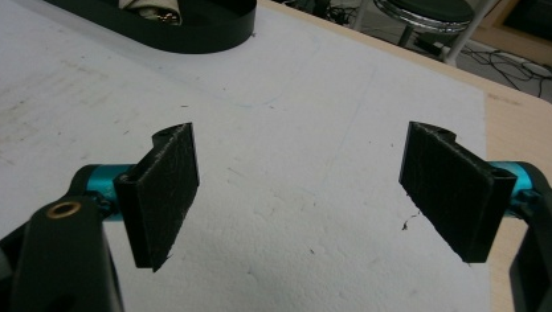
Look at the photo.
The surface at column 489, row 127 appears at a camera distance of 30.8 cm.
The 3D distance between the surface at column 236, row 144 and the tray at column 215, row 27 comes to 13.8 cm.
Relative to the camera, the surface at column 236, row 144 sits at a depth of 22.5 cm.
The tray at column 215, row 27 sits 28.6 cm from the camera.
